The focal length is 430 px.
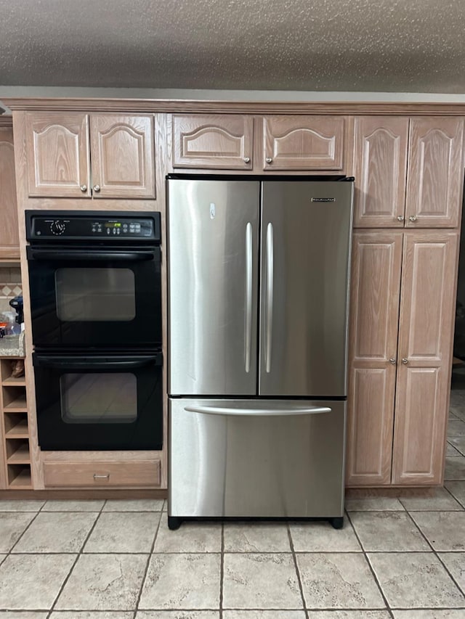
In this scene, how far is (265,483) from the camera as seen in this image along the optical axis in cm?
216

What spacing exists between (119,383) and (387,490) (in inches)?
65.3

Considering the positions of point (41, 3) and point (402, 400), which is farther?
point (402, 400)

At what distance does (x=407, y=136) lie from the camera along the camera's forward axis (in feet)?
7.21

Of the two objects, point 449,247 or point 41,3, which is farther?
point 449,247

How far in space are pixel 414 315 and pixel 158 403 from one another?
4.77 ft

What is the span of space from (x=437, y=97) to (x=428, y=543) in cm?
275

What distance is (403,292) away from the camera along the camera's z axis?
2275 millimetres

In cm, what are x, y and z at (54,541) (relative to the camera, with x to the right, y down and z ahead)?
(-87, 113, 208)

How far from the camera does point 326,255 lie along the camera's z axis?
6.71 feet

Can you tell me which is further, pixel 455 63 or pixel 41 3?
pixel 455 63

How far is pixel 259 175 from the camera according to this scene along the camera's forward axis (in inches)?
86.3

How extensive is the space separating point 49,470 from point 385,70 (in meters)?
3.02

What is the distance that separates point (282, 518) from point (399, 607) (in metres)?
0.65

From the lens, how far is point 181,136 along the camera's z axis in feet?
7.16

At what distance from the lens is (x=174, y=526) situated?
2.17 meters

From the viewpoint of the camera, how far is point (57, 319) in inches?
87.4

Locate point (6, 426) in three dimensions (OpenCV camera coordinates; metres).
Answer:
(-1.24, 0.64, 2.35)

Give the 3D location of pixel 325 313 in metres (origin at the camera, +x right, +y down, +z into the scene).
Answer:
(0.45, 0.02, 2.08)

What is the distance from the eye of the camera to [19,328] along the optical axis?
2.68m

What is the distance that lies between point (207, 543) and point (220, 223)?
1547mm
